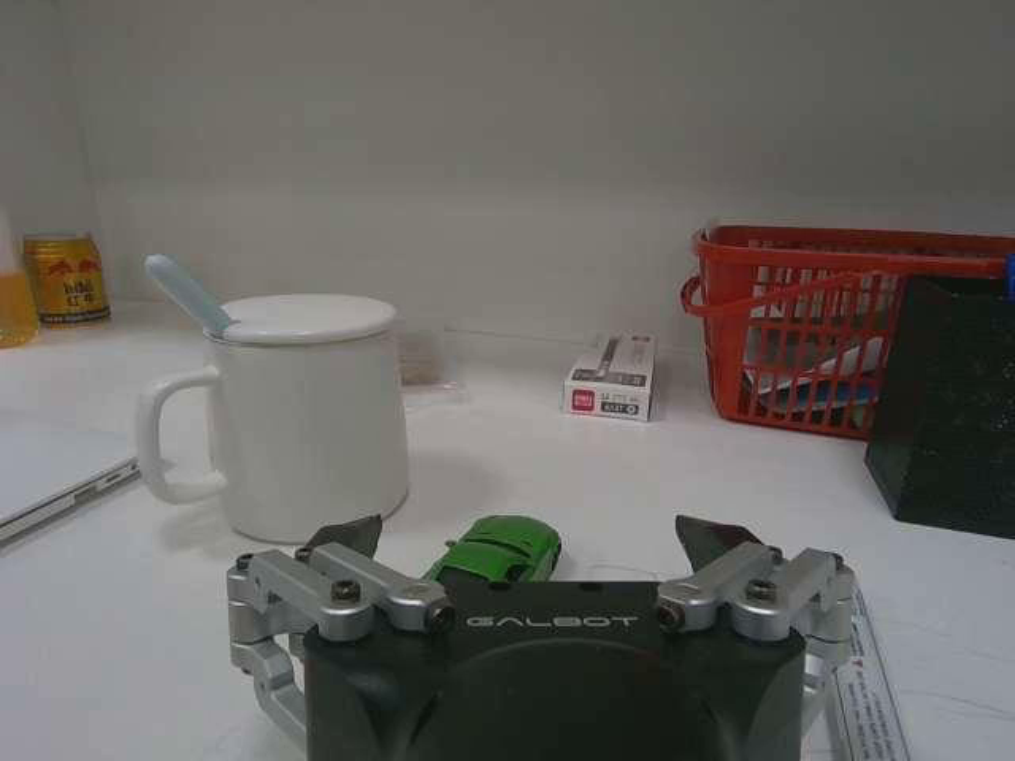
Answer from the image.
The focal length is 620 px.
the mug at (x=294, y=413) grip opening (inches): 4.3
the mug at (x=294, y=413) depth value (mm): 254
